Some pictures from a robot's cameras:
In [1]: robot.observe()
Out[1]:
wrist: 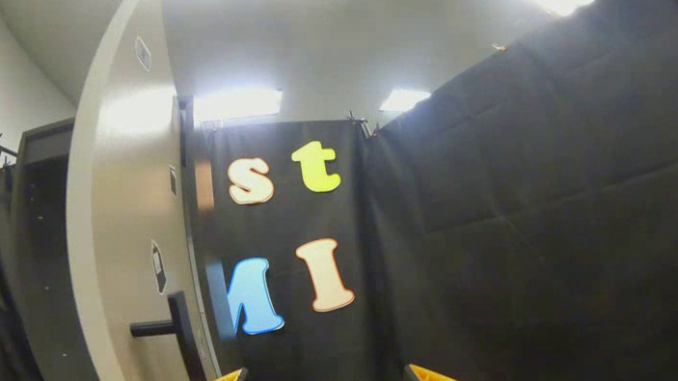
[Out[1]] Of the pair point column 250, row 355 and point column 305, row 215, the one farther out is point column 305, row 215.
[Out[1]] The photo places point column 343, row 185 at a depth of 138.7 centimetres.
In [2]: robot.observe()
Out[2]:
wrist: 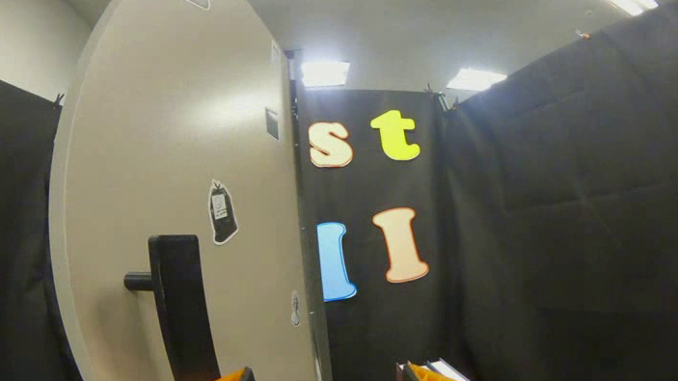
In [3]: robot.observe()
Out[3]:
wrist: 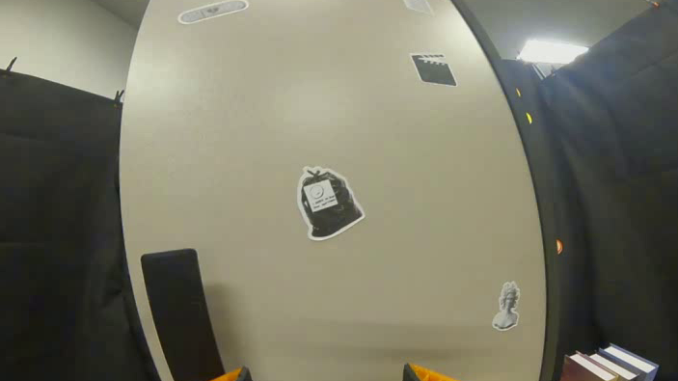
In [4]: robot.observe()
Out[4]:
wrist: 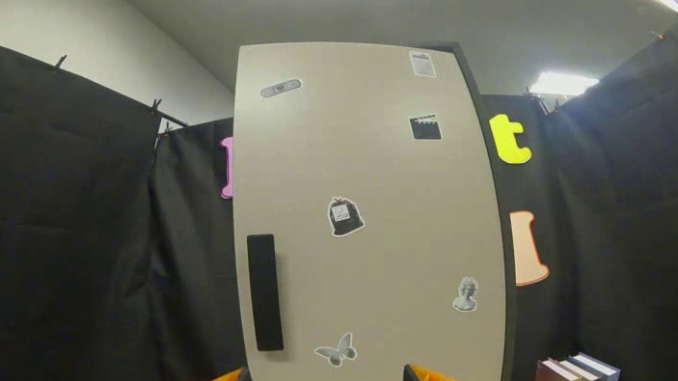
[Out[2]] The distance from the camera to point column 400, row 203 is 124.2 centimetres.
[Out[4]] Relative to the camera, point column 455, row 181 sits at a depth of 40.7 centimetres.
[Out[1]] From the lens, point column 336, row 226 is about 128.9 centimetres away.
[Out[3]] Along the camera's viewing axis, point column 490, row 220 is 25.7 centimetres out.
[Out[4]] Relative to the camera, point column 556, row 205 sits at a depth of 106.7 centimetres.
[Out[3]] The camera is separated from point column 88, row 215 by 80.4 centimetres.
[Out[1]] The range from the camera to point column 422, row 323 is 100.1 centimetres.
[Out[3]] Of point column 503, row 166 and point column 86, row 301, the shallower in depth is point column 503, row 166.
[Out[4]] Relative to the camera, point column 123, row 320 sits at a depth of 77.8 centimetres.
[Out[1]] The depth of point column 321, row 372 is 99.2 centimetres.
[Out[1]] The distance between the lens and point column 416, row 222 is 112.3 centimetres.
